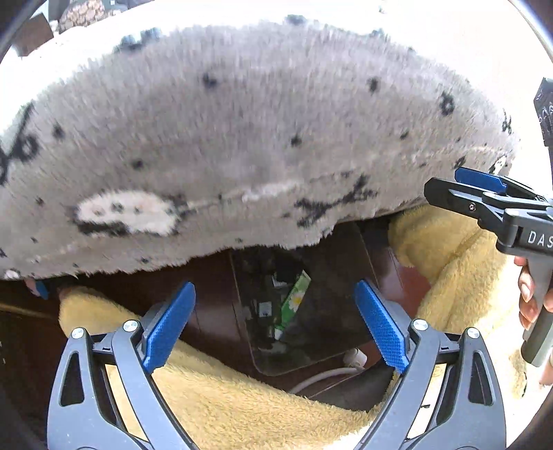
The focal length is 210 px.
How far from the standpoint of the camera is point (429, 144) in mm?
158

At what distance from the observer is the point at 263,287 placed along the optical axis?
443 mm

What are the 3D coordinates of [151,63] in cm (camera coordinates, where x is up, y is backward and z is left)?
(8.2, -7.2, 6.5)

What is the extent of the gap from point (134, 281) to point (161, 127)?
0.466m

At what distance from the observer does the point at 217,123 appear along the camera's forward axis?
0.339 feet

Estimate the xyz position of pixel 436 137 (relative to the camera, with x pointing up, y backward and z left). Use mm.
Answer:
(83, -153, -155)

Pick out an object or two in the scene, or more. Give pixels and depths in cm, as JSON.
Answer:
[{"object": "green daisy tube", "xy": [294, 305], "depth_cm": 43.4}, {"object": "grey fuzzy blanket", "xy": [241, 138], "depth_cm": 11.6}, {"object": "dark translucent trash bin", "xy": [314, 340], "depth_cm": 39.6}]

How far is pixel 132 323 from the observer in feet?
0.212

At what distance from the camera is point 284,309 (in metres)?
0.427

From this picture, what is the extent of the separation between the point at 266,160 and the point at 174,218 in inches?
3.35

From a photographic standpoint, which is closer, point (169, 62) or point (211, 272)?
point (169, 62)

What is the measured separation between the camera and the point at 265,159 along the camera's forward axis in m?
0.133

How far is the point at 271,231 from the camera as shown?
0.702 feet

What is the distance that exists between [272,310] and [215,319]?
12.9 cm

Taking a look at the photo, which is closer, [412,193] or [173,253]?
[173,253]

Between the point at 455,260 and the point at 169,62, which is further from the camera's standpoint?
the point at 455,260

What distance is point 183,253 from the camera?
19.9 cm

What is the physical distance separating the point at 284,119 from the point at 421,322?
124 mm
